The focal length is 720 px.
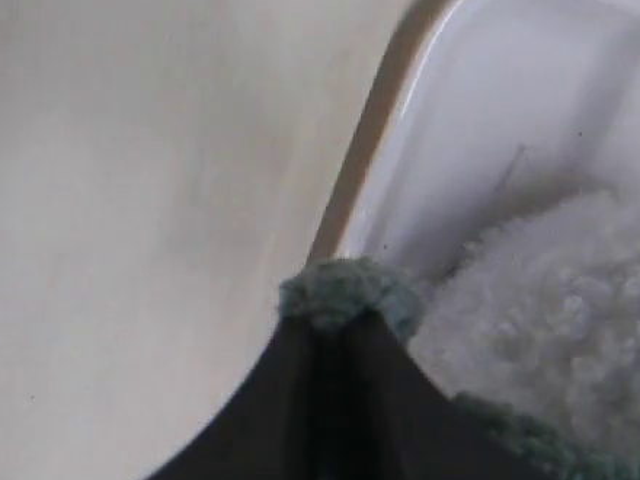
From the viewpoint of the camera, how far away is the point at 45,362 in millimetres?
176

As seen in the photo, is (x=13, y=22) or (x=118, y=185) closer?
(x=13, y=22)

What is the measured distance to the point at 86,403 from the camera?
188 millimetres

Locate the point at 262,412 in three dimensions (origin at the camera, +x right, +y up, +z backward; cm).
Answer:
(-0.7, -2.0, -8.5)

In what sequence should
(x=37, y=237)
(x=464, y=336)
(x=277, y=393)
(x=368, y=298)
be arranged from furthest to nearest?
1. (x=464, y=336)
2. (x=37, y=237)
3. (x=368, y=298)
4. (x=277, y=393)

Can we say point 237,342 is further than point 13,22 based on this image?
Yes

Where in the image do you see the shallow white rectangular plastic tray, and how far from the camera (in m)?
[419,77], 0.178 m

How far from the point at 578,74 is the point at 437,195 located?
5.2cm

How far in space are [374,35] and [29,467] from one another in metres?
0.141

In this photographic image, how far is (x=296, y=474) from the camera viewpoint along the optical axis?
0.075 metres

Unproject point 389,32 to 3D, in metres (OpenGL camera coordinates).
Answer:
(0.016, 0.049, -0.169)

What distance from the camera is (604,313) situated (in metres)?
0.167

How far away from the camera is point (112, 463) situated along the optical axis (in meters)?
0.202

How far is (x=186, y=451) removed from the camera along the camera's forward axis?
0.077m

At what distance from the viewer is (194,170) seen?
6.52 inches

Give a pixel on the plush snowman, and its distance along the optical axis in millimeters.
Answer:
(601, 309), 167 millimeters

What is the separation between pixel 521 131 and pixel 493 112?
13 millimetres

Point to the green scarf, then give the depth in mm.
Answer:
[346, 293], 116 mm

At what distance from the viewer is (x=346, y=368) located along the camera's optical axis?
0.341ft

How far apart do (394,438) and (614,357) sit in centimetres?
10.1
